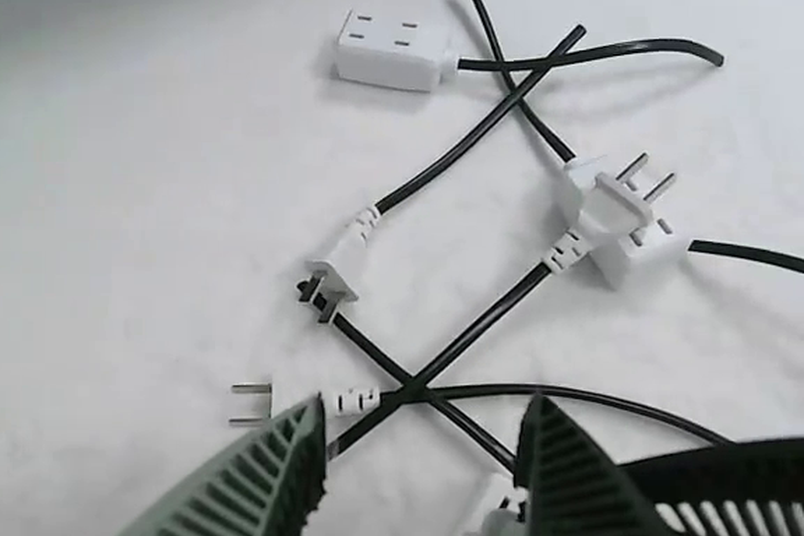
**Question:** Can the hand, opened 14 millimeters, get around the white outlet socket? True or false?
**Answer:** false

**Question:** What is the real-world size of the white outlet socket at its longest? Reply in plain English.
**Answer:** 58 millimeters.

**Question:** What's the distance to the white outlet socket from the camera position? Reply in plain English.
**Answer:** About 292 millimeters from the camera.

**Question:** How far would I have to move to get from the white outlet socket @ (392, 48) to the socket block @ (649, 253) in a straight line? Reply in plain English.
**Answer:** They're about 147 millimeters apart.

